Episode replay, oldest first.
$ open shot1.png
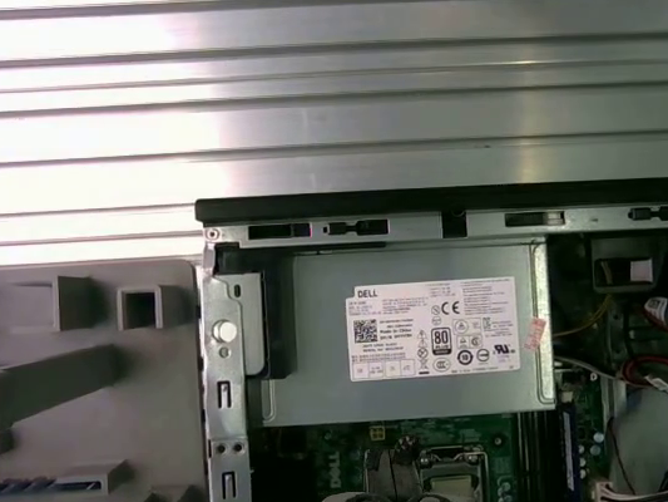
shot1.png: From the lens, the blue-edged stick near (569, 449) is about 0.329 m away.
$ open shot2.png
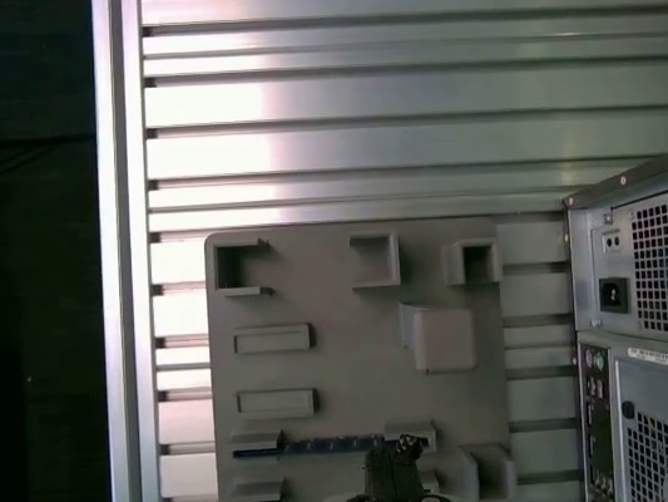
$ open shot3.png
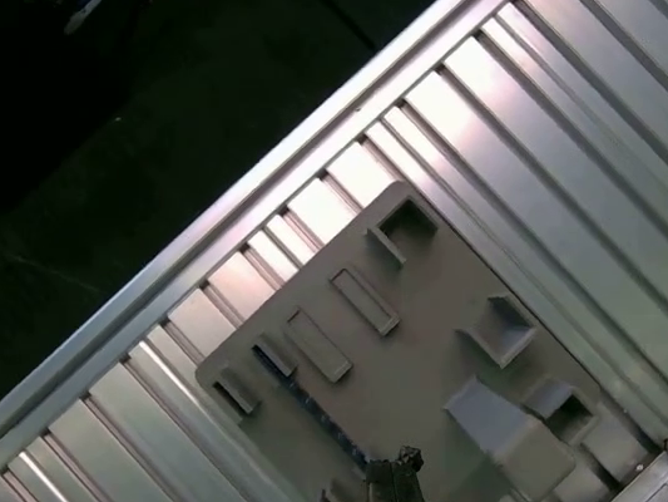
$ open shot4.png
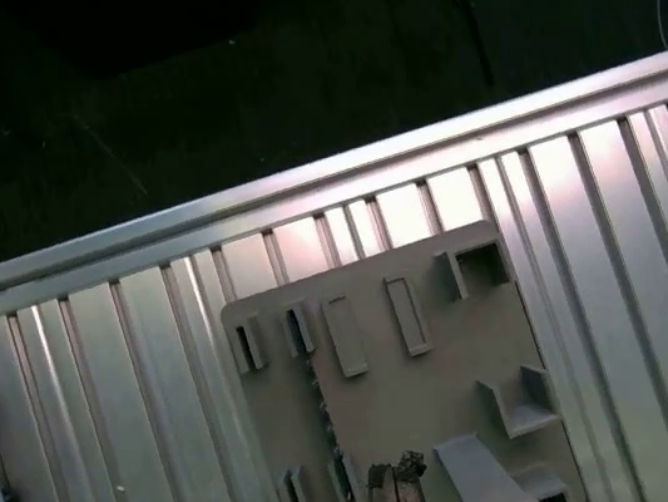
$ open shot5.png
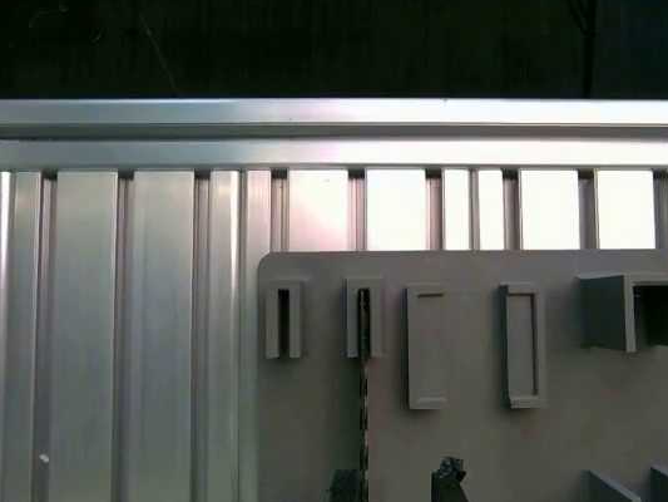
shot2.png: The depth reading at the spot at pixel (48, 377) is 1.179 m.
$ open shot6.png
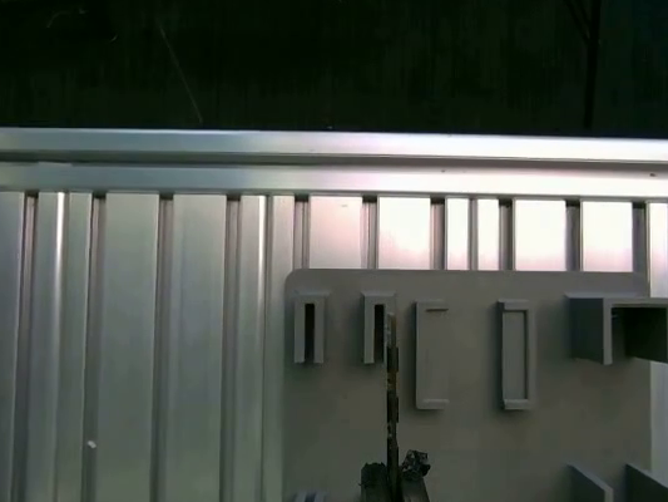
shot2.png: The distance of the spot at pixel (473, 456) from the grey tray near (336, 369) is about 0.117 m.
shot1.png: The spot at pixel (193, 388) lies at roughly 0.374 m from the camera.
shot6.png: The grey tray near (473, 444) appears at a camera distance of 0.267 m.
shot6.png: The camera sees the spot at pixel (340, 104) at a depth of 1.107 m.
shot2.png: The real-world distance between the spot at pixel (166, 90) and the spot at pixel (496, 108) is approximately 0.255 m.
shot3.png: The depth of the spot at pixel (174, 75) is 1.229 m.
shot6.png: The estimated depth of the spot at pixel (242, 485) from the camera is 0.277 m.
